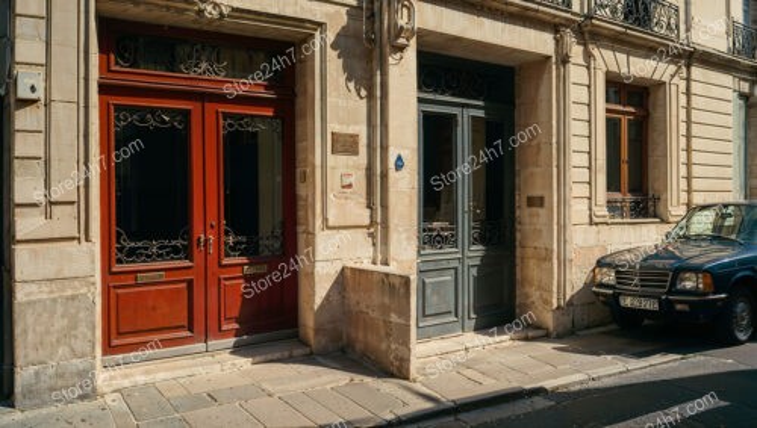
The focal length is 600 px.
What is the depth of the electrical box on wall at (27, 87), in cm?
515.2
